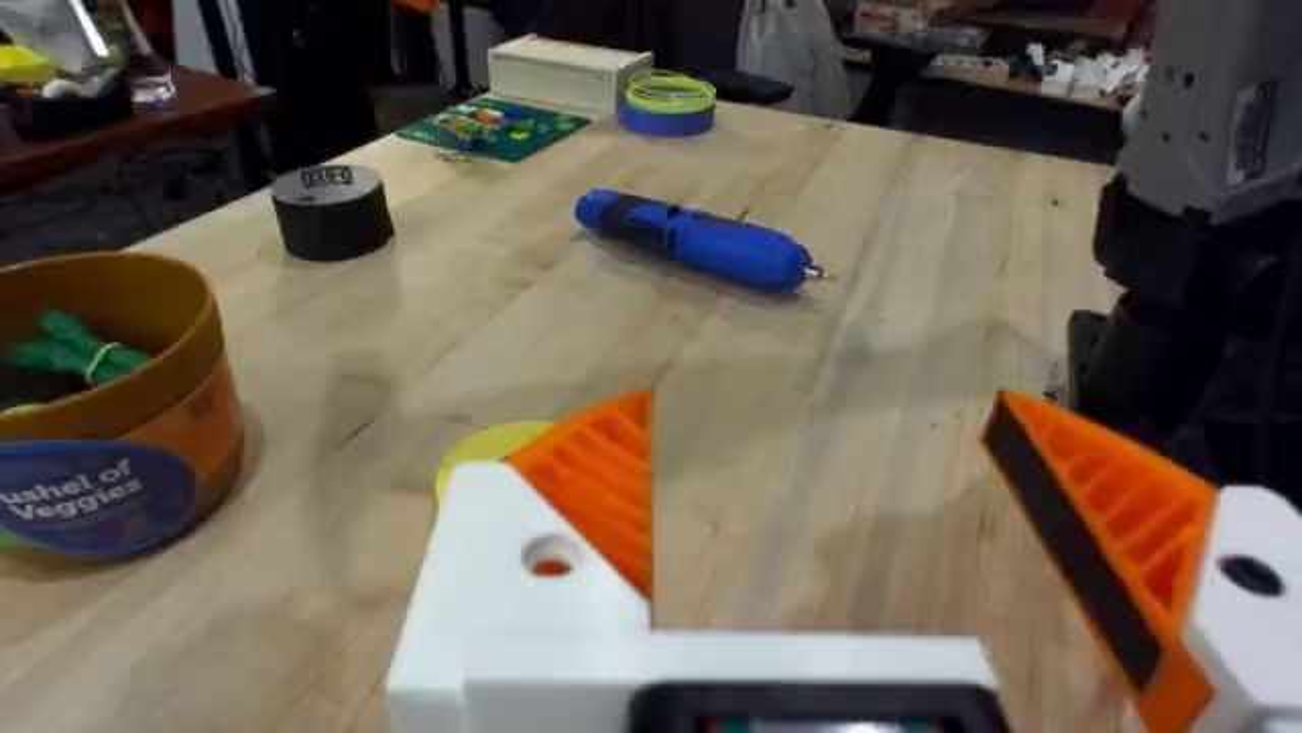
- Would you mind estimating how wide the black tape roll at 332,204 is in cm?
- approx. 8.3 centimeters
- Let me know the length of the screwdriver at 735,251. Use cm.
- approx. 21.1 centimeters
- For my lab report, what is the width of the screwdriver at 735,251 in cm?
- approx. 4.2 centimeters
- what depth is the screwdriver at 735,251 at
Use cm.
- approx. 55.7 centimeters
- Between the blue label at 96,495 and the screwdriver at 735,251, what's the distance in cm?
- approx. 41.2 centimeters
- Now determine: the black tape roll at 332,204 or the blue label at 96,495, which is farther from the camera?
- the black tape roll
